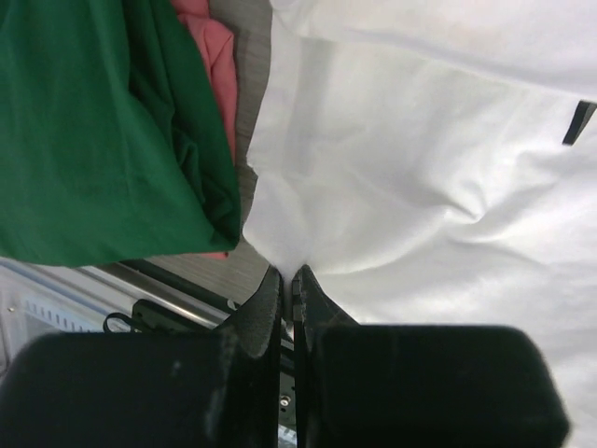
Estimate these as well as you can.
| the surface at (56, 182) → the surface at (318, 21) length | 0.19 metres |
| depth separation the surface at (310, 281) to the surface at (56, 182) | 0.11 metres |
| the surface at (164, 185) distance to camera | 0.22 metres |
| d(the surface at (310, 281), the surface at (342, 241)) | 0.15 metres |
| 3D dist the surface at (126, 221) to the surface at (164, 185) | 0.04 metres |
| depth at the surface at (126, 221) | 0.23 metres |
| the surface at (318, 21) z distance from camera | 0.22 metres |
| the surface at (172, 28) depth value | 0.22 metres |
